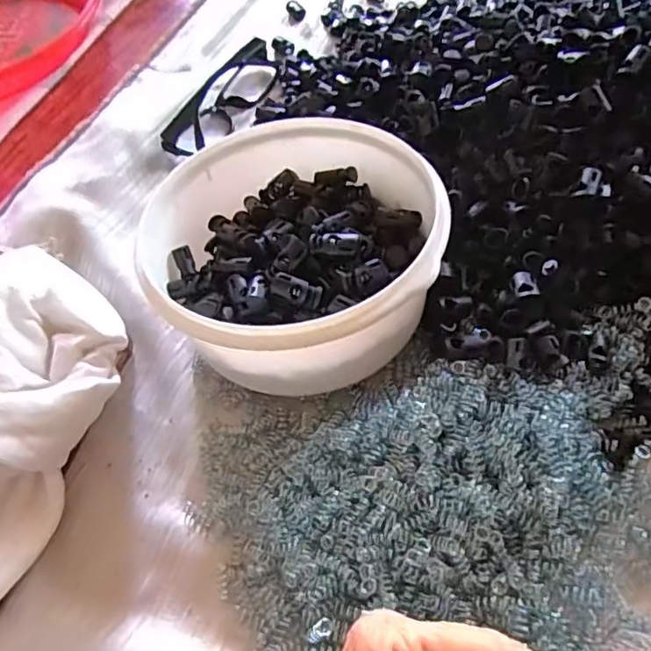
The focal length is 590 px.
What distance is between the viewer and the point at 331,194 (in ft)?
1.199

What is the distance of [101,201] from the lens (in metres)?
0.422

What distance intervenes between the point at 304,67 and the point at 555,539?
0.404m

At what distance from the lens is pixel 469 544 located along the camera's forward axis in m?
0.273

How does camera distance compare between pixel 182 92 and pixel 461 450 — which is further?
pixel 182 92

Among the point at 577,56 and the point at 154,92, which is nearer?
the point at 577,56

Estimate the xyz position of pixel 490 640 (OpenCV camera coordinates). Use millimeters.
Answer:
(53, 101, 190)

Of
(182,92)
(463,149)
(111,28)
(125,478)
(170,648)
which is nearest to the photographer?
(170,648)

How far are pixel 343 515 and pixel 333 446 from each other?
0.118ft

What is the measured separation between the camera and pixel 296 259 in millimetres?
321

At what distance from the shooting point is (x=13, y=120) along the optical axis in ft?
1.631

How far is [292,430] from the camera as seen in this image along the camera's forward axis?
325 mm

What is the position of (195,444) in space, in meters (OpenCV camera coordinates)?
(-0.072, 0.065, 0.327)

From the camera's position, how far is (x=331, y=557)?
0.911ft

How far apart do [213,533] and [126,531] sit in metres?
0.047

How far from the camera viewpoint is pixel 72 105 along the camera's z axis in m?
0.526

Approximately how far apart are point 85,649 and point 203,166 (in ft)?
0.853

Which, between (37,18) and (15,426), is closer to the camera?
(15,426)

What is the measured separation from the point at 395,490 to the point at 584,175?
0.640 ft

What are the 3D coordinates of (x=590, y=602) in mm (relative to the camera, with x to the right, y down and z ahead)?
(122, 127, 273)

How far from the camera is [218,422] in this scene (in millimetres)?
332

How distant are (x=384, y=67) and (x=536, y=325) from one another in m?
0.224

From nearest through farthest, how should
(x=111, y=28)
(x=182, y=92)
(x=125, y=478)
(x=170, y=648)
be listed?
(x=170, y=648) < (x=125, y=478) < (x=182, y=92) < (x=111, y=28)
